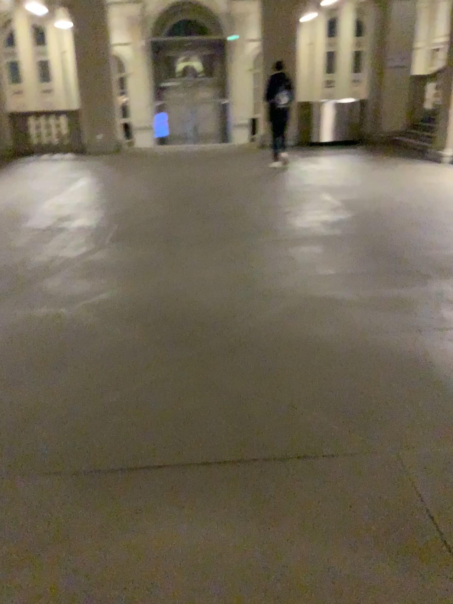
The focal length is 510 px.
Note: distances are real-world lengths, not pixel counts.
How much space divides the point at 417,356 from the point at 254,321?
0.94 meters

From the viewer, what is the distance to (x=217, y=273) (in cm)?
389

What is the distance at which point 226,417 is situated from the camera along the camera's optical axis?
2.19 m

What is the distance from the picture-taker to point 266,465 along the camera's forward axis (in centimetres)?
191

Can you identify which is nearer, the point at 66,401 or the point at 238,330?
the point at 66,401

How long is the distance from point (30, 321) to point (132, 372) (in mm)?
1013

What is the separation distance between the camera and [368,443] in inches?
78.7

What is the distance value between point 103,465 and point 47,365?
0.91m

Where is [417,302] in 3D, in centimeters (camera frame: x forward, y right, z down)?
(330, 125, 4)

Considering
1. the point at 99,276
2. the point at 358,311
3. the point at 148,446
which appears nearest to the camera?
the point at 148,446

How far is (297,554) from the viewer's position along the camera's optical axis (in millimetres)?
1525

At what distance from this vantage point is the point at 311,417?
7.11ft

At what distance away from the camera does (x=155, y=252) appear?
4.45 m

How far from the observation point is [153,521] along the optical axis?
1661 millimetres

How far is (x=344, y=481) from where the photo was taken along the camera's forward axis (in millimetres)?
1807

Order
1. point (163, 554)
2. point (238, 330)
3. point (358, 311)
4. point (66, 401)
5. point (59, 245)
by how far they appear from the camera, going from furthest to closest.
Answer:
point (59, 245) → point (358, 311) → point (238, 330) → point (66, 401) → point (163, 554)

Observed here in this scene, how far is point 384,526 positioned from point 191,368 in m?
1.24

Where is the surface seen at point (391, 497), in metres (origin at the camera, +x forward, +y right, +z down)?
(1.73, 0.57, 0.69)

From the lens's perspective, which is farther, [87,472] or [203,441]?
[203,441]

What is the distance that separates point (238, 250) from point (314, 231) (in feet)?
3.08

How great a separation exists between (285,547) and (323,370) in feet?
3.58

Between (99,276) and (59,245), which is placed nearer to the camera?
(99,276)

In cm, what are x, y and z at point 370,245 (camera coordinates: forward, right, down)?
(448, 128, -44)
